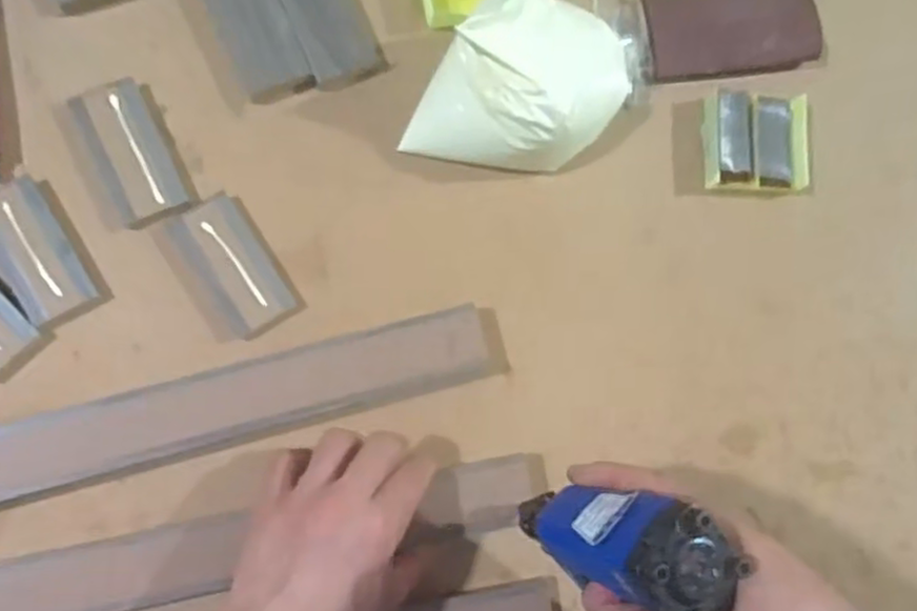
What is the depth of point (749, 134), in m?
0.47
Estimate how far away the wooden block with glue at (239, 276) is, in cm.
43.2
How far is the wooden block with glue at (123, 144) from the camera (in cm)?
42.8
